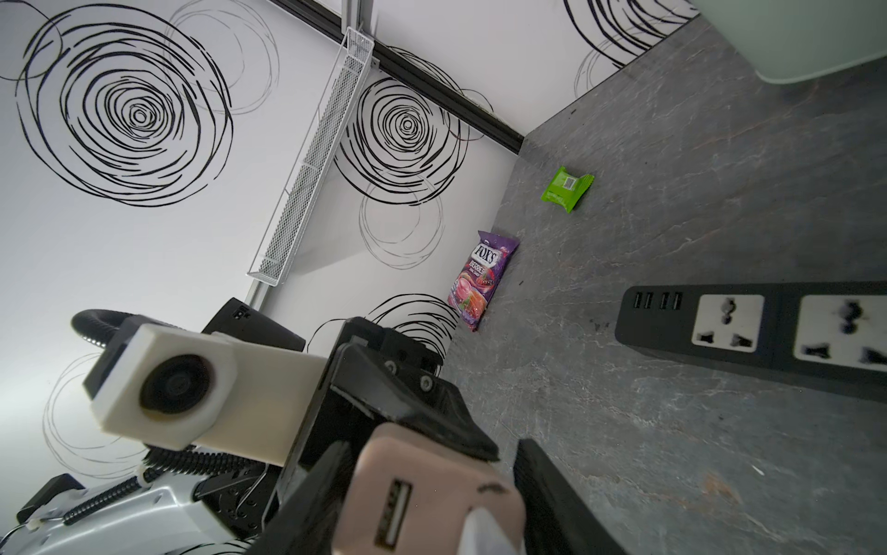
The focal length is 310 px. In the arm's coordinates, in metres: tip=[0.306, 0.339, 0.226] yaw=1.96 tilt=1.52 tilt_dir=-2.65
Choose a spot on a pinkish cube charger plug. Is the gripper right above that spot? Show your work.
Pinkish cube charger plug: pixel (432, 490)
Where the gripper would land: below the image
Gap right in the image ≈ 0.017 m
Gap up in the image ≈ -0.019 m (measured in the arm's xy plane; from this camera angle, the point appears above the landing spot)
Image right, in the arm's axes = (cos(yaw), sin(yaw)) = (cos(1.96), sin(1.96)) = (-0.379, 0.925)
Image up, in the arm's axes = (-sin(yaw), cos(yaw)) = (-0.925, -0.379)
Move = gap right · image right + gap up · image up = 0.017 · (-0.379, 0.925) + (-0.019) · (-0.925, -0.379) = (0.011, 0.023) m
Target = tip + move = (0.306, 0.339) + (0.011, 0.023) = (0.317, 0.362) m
Distance to move = √(0.011² + 0.023²) = 0.025 m
Lined up (within 0.02 m)? 0.025 ≥ 0.02, so no
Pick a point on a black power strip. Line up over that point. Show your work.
Black power strip: pixel (768, 331)
Where the gripper would land: below the image
Gap right in the image ≈ 0.058 m
Gap up in the image ≈ 0.081 m
Image right, in the arm's axes = (cos(yaw), sin(yaw)) = (cos(1.96), sin(1.96)) = (-0.379, 0.925)
Image up, in the arm's axes = (-sin(yaw), cos(yaw)) = (-0.925, -0.379)
Move = gap right · image right + gap up · image up = 0.058 · (-0.379, 0.925) + 0.081 · (-0.925, -0.379) = (-0.097, 0.023) m
Target = tip + move = (0.306, 0.339) + (-0.097, 0.023) = (0.209, 0.362) m
Distance to move = √((-0.097)² + 0.023²) = 0.100 m
Already lined up (within 0.02 m)? 0.100 ≥ 0.02, so no
